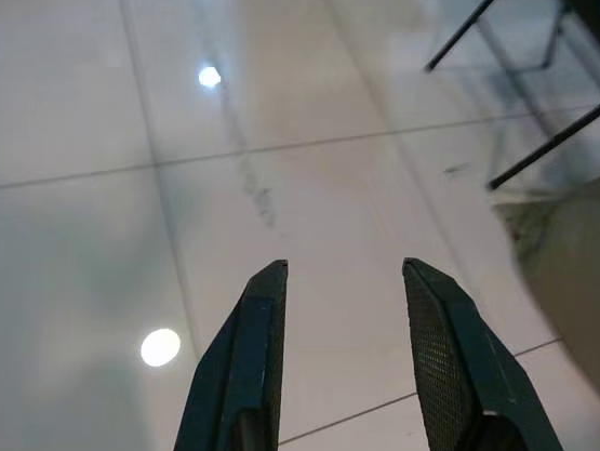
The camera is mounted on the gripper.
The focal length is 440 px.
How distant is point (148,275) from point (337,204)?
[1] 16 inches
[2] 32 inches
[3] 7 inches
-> 1
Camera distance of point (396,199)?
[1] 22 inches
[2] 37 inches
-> 2
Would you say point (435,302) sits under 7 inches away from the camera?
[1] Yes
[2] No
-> 1
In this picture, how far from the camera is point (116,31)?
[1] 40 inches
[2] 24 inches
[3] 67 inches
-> 1
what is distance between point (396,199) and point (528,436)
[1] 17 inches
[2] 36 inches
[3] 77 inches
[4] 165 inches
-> 2
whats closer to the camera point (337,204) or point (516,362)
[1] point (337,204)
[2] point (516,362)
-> 2
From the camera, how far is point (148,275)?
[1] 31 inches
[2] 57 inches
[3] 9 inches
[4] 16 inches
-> 1
